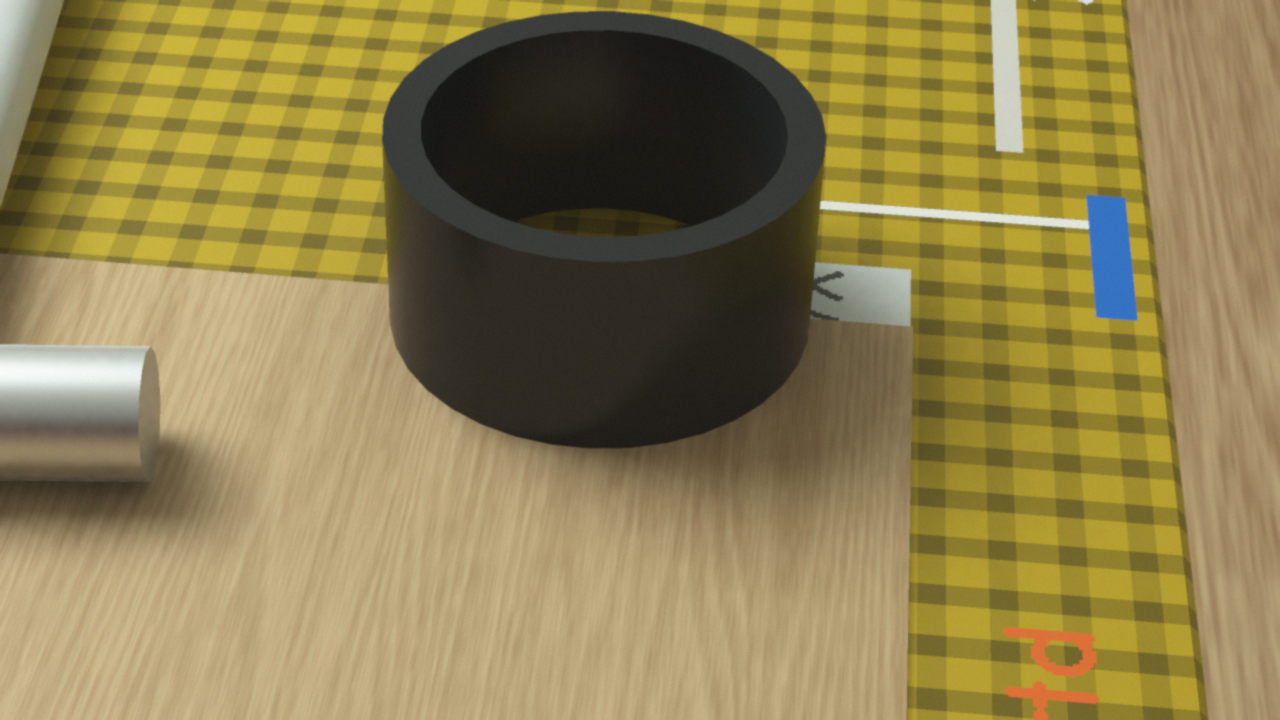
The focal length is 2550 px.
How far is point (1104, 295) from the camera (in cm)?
56.8
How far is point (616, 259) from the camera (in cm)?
49.2
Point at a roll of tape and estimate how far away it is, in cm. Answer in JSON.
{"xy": [601, 301], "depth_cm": 49.8}
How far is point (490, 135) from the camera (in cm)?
56.2
